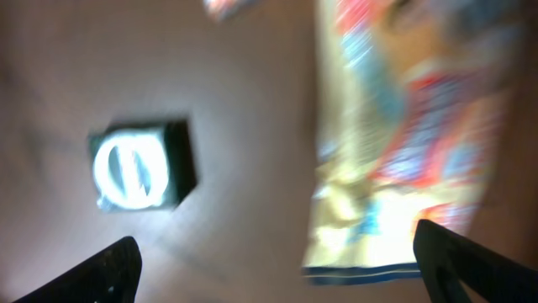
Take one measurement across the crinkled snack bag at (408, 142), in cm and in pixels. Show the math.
Physical size ≈ 13.9 cm
Edge pixels: (319, 137), (494, 147)
Size in pixels = √((494 - 319)² + (147 - 137)²) = 175 px
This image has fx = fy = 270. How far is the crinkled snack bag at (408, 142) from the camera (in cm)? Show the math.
Depth = focal length × physical size / size in pixels = 270 × 13.9 / 175 = 21.4 cm
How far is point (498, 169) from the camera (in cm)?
21.6
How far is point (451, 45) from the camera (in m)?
0.199
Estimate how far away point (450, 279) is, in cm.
7.9
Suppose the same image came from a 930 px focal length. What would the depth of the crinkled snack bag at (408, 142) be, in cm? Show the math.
Depth = focal length × physical size / size in pixels = 930 × 13.9 / 175 = 73.9 cm
